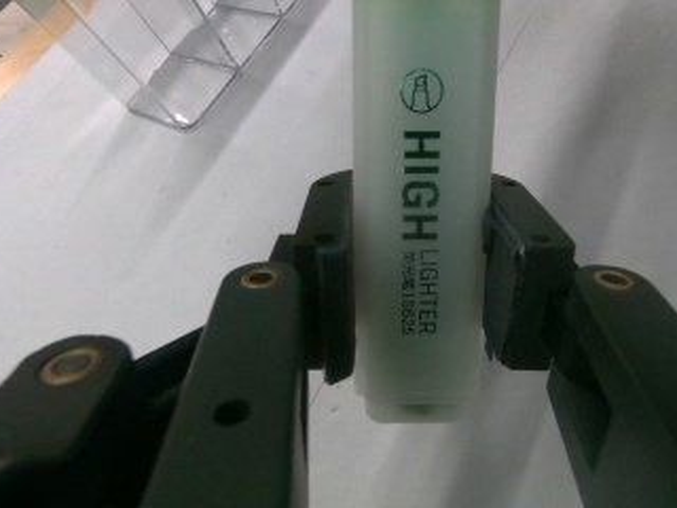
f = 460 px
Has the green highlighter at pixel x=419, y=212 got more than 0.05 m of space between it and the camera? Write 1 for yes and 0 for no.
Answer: 1
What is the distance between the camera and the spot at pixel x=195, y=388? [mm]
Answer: 56 mm
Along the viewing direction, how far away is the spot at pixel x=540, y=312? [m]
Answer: 0.076 m
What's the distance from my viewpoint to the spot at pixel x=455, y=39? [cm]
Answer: 7.8 cm
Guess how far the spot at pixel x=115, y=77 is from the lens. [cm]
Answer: 24.2 cm
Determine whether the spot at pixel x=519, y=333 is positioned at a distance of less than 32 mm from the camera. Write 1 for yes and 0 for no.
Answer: 0
